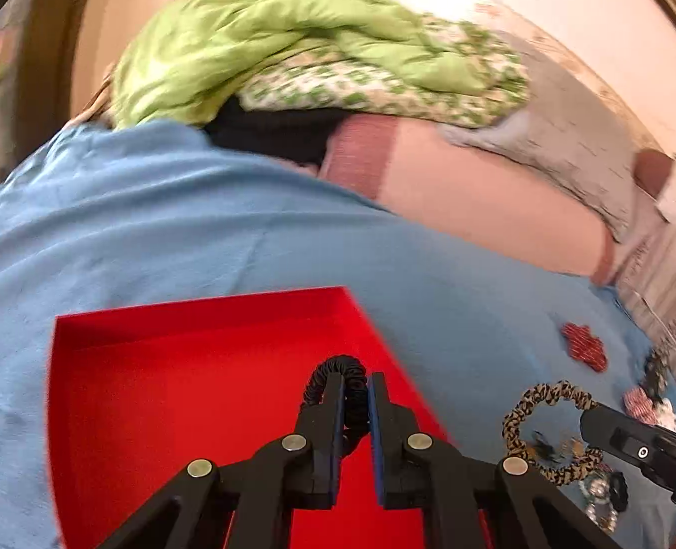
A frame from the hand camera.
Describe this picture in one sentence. A black gripper holds a black scrunchie over a red tray on a blue sheet, while another gripper at the right is by a leopard-print scrunchie, with cushions and folded bedding behind.
Is the light blue bedsheet at (209,228) more distant from the camera than 0.23 m? Yep
please estimate depth for the point at (361,166) The point at (361,166) sits about 0.532 m away.
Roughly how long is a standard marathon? About 42 kilometres
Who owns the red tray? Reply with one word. Unknown
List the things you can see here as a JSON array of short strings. ["red tray", "black scrunchie", "leopard-print scrunchie", "red patterned scrunchie", "blue sheet", "black gripper", "green blanket", "cushions"]
The point at (120,190) or the point at (435,412), which one's closer? The point at (435,412), by the look of it.
